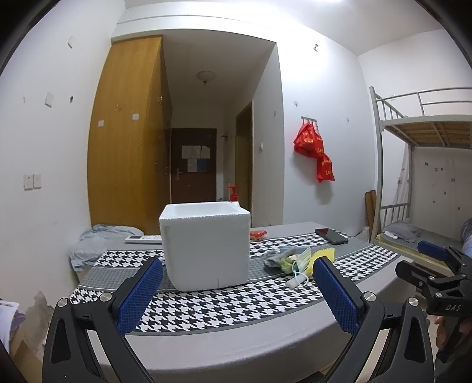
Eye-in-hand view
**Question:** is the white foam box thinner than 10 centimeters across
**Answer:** no

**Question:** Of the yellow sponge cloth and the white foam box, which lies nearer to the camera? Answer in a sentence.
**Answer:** Comparing the yellow sponge cloth with the white foam box, the nearer to the camera is the white foam box.

